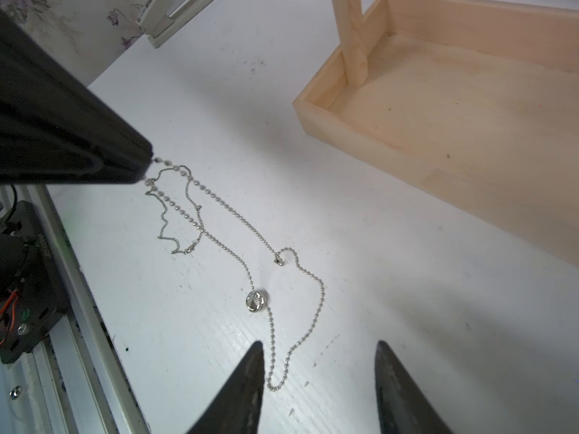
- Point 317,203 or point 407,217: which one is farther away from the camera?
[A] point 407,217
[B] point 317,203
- B
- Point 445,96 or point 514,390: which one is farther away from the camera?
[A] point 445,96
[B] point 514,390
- A
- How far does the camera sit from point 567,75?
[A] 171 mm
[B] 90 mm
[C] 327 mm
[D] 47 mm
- A
